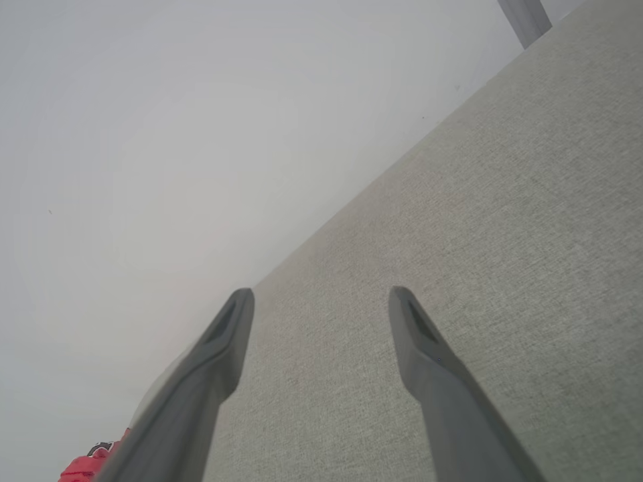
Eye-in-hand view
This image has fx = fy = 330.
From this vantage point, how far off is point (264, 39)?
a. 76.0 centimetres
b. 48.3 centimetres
b
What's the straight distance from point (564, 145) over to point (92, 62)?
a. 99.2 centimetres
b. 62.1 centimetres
b
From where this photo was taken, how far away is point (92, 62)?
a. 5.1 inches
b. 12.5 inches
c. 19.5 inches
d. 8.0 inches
c
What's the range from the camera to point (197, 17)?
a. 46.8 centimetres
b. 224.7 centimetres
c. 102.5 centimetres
a
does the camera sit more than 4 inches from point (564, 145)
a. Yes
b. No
a
